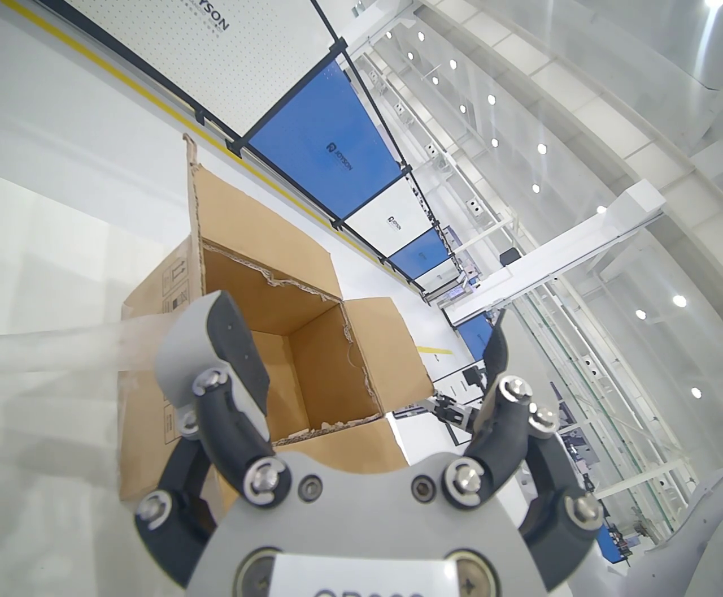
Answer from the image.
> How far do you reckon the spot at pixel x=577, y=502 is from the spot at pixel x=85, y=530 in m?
0.38m.
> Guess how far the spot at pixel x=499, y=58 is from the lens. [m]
4.77m.
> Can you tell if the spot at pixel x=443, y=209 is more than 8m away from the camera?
Nope.
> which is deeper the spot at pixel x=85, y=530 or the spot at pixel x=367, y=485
The spot at pixel x=85, y=530.
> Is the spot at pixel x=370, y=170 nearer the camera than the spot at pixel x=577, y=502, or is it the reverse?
The spot at pixel x=577, y=502.
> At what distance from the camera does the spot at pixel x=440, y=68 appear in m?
5.94m.
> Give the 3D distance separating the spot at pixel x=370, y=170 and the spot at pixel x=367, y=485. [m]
3.29m.
